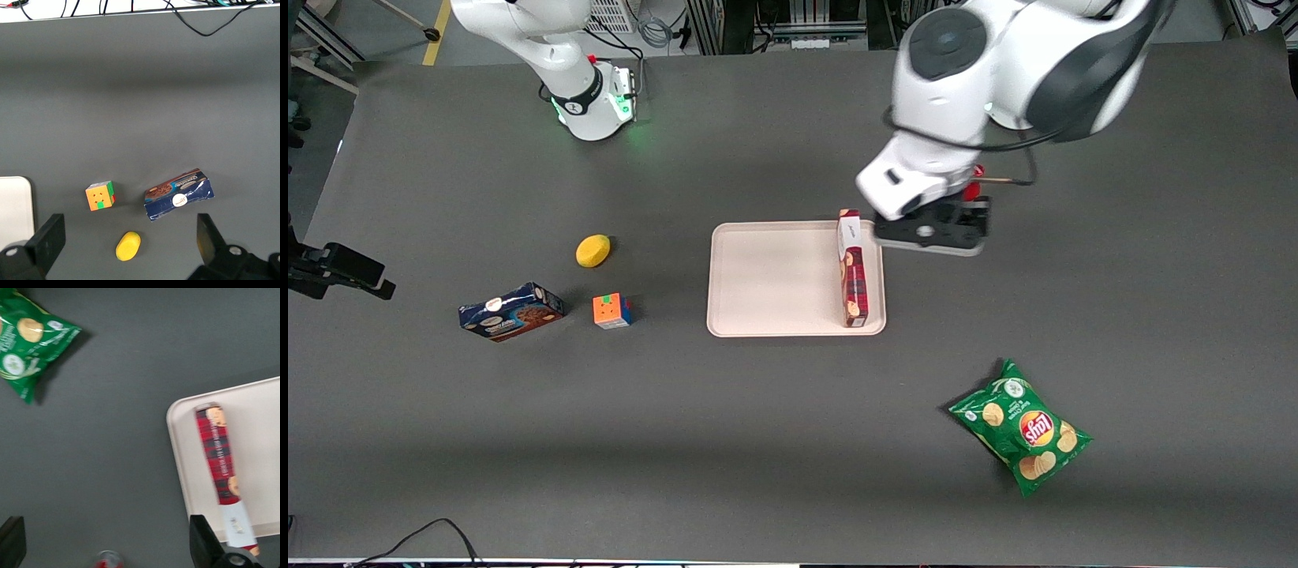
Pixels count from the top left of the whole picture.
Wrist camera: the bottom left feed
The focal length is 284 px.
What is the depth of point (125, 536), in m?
0.540
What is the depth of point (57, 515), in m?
0.558
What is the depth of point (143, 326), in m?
0.493
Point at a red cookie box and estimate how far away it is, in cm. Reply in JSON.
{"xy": [222, 469], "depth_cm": 41.1}
